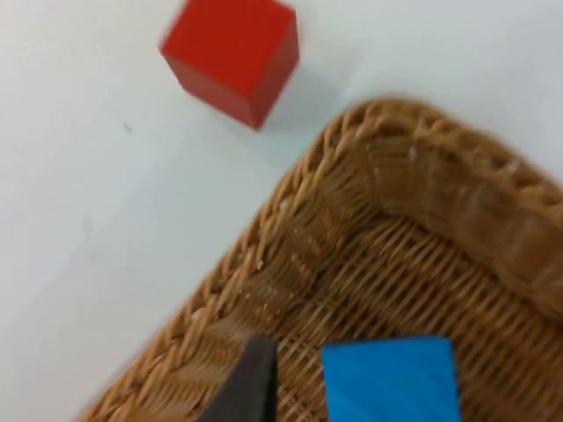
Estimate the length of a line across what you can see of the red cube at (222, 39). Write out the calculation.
True size ≈ 6.4 cm
Endpoints: (178, 15), (288, 77)
Size in pixels = √((288 − 178)² + (77 − 15)²) = 126 px
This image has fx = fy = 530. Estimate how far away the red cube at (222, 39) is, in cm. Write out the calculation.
Depth = focal length × true size / size in pixels = 530 × 6.4 / 126 = 26.9 cm
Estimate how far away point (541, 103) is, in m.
0.28
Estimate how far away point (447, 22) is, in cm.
29.2
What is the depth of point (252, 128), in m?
0.29
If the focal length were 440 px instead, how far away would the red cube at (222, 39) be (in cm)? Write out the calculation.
Depth = focal length × true size / size in pixels = 440 × 6.4 / 126 = 22.3 cm
